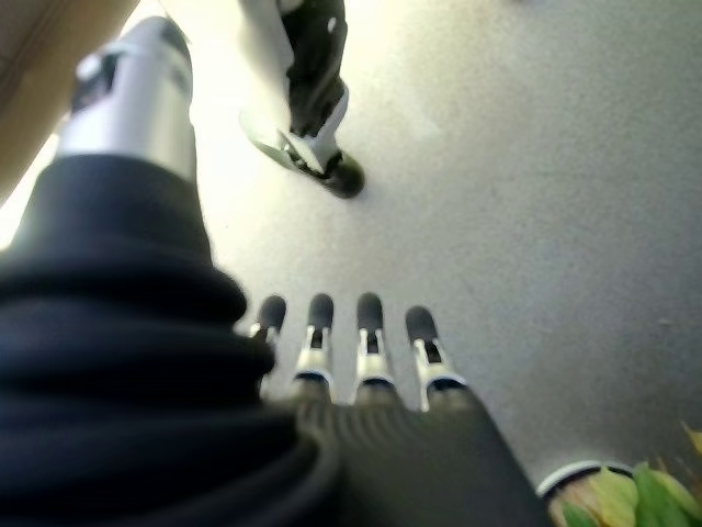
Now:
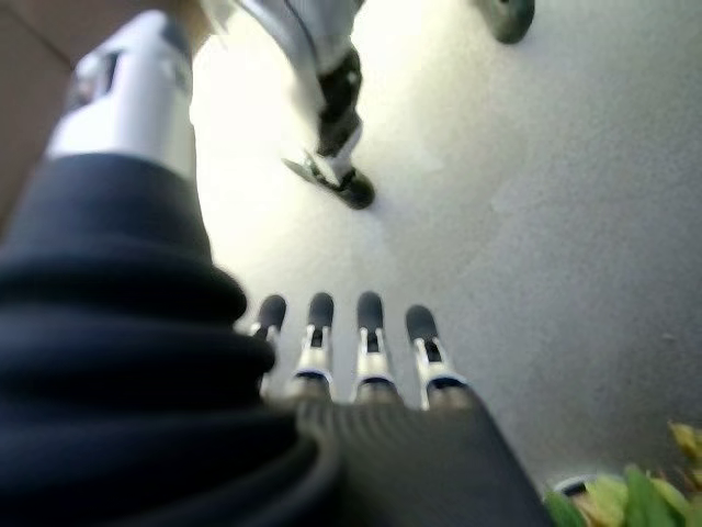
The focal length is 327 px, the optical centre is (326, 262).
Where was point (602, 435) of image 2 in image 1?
[597, 421]
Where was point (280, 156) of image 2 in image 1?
[250, 138]
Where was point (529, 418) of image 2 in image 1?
[527, 411]
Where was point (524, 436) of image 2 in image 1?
[522, 429]
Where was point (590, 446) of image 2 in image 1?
[586, 433]
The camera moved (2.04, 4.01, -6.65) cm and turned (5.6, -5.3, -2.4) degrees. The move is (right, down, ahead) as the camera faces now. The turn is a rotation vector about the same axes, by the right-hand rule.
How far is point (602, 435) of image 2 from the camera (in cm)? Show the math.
In image 1: (597, 421)
Lens distortion: small
With the camera's turn undone = (597, 421) rotated by (-5.6, 5.3, 2.4) degrees = (663, 494)
Disparity in x = 663 - 602 = 61 px
Pixels from centre = 663 - 326 = 337 px
Depth = (focal length × move right - pixels from centre × move ahead) / disparity = (327 × 2.04 - 337 × (-6.65)) / 61 = (667.08 - (-2241.05)) / 61 = 2908.13 / 61 = 47.7 cm
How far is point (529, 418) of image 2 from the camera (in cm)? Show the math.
In image 1: (527, 411)
Lens distortion: small
With the camera's turn undone = (527, 411) rotated by (-5.6, 5.3, 2.4) degrees = (576, 473)
Disparity in y = 473 - 418 = 55 px
Pixels from centre = 473 - 262 = 211 px
Depth = (focal length × move down - pixels from centre × move ahead) / disparity = (327 × 4.01 - 211 × (-6.65)) / 55 = (1311.27 - (-1403.15)) / 55 = 2714.42 / 55 = 49.4 cm
